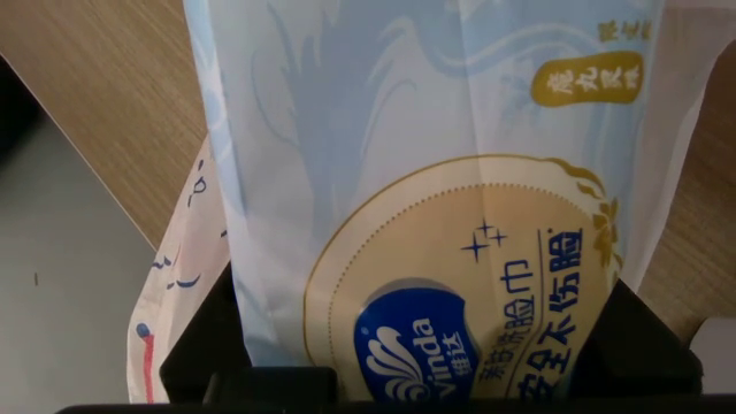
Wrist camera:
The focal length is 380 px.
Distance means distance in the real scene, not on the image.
1. Quick check: how far is the spot at pixel x=58, y=71 from the spot at pixel x=101, y=116?
roughly 7 centimeters
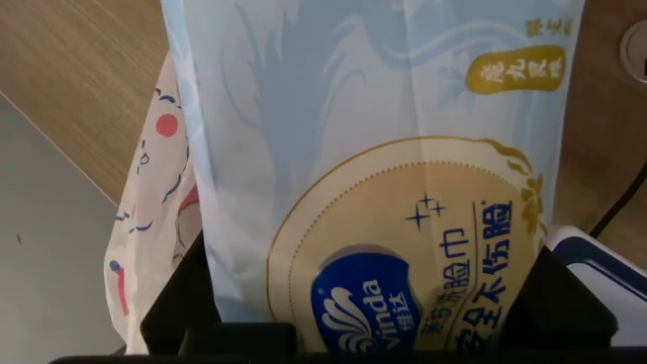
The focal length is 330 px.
2. Quick check: how far is the spot at pixel x=91, y=33 from the spot at pixel x=109, y=129?
roughly 11 centimeters
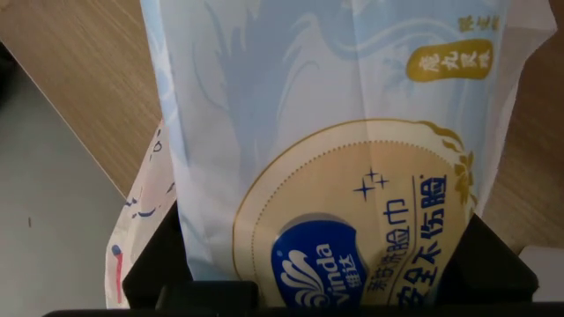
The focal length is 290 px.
3. Quick check: how far is the spot at pixel x=136, y=90 from the spot at pixel x=25, y=20?
roughly 20 centimeters
